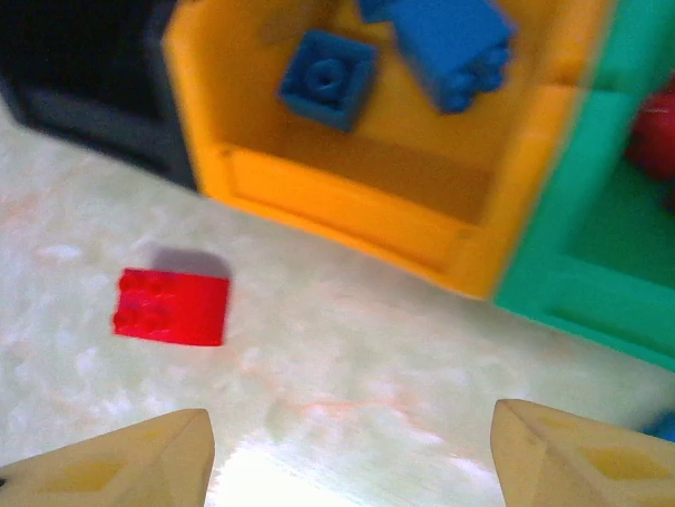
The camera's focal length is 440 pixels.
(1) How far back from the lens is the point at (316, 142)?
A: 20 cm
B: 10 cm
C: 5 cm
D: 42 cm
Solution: A
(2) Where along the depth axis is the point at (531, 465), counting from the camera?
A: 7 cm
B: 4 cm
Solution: A
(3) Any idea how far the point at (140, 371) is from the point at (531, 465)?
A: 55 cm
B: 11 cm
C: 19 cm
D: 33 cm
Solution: C
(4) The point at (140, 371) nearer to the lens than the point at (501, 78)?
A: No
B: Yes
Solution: A
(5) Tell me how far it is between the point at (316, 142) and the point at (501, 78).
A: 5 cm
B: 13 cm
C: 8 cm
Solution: C
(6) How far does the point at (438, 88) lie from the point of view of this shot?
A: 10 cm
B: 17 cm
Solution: B
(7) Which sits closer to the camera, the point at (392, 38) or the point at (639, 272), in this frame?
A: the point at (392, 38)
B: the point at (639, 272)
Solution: B
